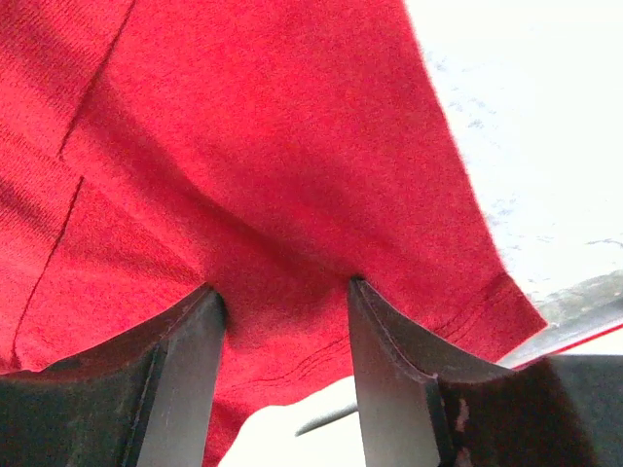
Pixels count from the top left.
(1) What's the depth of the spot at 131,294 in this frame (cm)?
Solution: ~14.2cm
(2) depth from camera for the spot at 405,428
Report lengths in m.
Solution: ~0.065m
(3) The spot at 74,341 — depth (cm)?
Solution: ~15.2cm
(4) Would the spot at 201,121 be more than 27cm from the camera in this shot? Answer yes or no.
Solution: No
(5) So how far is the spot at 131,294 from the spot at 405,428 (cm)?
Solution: ~10.9cm
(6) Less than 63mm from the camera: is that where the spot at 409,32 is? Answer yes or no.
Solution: No
